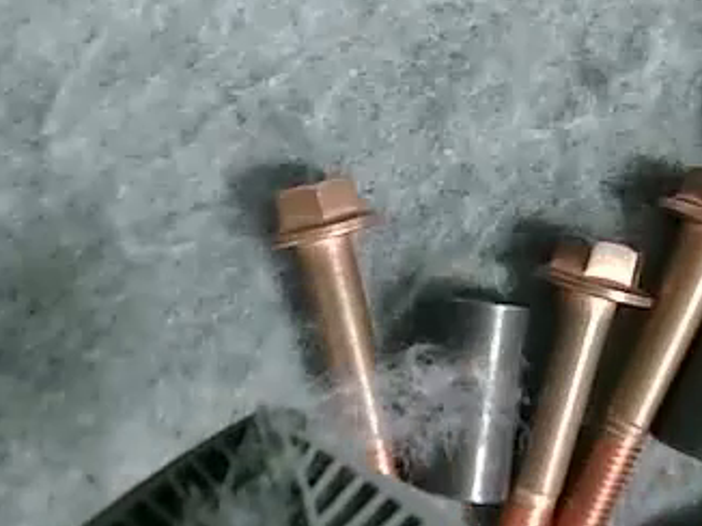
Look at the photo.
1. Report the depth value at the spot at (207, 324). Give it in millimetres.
172
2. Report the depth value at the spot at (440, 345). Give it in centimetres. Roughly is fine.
16
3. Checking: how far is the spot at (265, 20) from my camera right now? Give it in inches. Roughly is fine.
7
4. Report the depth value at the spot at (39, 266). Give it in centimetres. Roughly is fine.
17
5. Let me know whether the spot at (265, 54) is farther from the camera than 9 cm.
yes
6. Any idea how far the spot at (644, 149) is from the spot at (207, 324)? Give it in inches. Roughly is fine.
3
